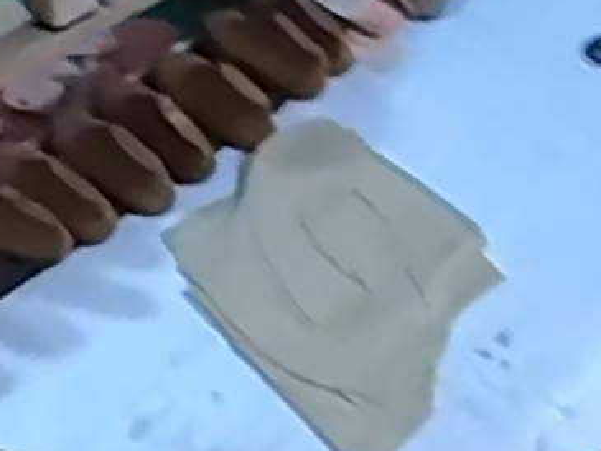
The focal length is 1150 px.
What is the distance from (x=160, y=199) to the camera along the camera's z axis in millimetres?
956

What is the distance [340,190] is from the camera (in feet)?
3.177

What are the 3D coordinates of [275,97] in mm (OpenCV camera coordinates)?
(-23, -113, 1043)

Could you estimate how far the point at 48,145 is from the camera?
0.960 meters

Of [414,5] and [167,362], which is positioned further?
[414,5]

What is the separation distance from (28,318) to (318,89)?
32.7 cm

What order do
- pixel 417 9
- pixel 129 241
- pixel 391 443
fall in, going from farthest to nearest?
pixel 417 9 → pixel 129 241 → pixel 391 443

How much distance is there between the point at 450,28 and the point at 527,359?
1.147ft

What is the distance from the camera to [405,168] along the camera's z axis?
99.3 centimetres

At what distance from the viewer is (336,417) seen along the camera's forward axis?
846mm

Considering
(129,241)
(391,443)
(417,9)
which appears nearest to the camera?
(391,443)

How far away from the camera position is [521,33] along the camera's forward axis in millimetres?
1097

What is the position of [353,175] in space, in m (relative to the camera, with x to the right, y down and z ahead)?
(0.044, -0.041, 0.977)

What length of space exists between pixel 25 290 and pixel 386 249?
0.293m

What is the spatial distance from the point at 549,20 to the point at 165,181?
411mm

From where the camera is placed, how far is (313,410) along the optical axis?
84.8cm

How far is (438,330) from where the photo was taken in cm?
89.9

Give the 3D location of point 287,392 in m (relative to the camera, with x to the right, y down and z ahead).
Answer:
(-0.010, 0.126, 0.855)

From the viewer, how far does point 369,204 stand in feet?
3.163

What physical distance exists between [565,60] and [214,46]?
0.322 metres

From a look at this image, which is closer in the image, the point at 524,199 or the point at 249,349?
the point at 249,349

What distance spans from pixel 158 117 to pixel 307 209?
14.5cm
